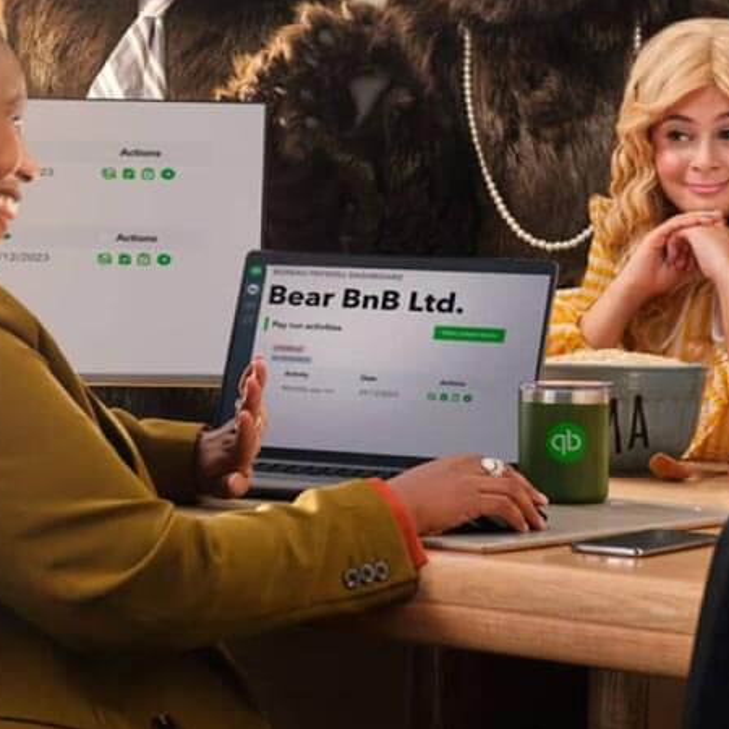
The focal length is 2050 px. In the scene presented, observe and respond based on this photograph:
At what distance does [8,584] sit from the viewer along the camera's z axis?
1.42 metres

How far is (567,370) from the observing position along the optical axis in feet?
6.67

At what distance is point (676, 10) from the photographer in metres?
2.21

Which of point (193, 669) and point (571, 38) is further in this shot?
point (571, 38)

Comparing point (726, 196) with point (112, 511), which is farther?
point (726, 196)

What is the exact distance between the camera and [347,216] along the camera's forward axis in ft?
7.91

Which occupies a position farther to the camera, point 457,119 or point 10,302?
point 457,119

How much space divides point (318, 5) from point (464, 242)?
340 mm

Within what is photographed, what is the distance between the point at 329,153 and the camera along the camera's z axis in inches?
94.9

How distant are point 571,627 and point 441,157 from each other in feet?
3.28

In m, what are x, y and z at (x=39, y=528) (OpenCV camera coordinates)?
(-0.22, 0.11, 1.41)

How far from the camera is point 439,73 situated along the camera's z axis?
7.72 feet

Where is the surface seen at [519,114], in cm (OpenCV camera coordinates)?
(18, -28, 231)

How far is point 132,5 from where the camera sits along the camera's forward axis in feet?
8.23

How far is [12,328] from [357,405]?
53cm

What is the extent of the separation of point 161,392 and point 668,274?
0.65m

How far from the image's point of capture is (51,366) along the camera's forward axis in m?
1.51

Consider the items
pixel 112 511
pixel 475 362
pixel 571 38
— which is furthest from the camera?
pixel 571 38

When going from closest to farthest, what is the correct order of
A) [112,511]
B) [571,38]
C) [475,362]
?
[112,511]
[475,362]
[571,38]

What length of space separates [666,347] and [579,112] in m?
0.29

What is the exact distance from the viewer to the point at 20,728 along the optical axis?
146cm

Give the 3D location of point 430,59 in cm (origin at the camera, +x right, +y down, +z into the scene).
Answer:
(8, -35, 236)

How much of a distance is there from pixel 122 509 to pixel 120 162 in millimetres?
1043
